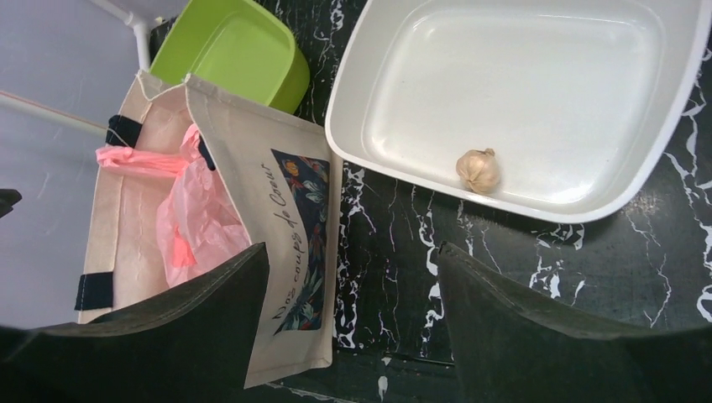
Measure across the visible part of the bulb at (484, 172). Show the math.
Physical span: about 4.5 cm
Opposite edges: (458, 174), (499, 171)
Apparent span = sqrt((499 - 458)^2 + (174 - 171)^2) = 41 px
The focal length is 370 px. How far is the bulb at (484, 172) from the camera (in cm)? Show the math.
Depth = focal length * physical span / apparent span = 370 * 4.5 / 41 = 40.6 cm
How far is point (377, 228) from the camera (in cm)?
50.5
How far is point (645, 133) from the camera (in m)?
0.35
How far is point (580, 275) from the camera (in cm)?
37.8
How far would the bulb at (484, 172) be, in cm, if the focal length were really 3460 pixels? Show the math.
Depth = focal length * physical span / apparent span = 3460 * 4.5 / 41 = 379.8 cm
